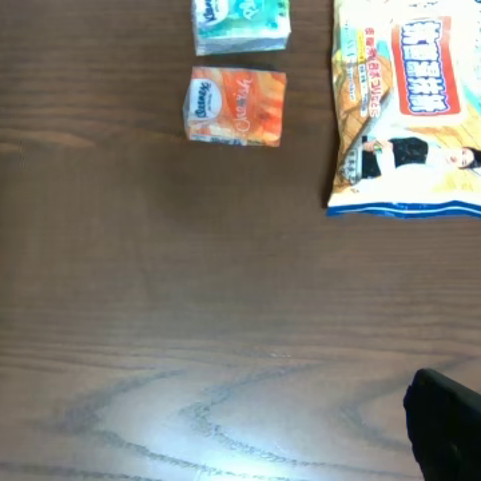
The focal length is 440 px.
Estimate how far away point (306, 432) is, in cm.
32.2
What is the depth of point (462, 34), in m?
0.315
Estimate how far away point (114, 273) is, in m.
0.342
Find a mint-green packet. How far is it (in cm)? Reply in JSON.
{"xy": [238, 26], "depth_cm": 32.9}
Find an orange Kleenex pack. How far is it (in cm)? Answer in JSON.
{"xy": [235, 95], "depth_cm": 32.5}
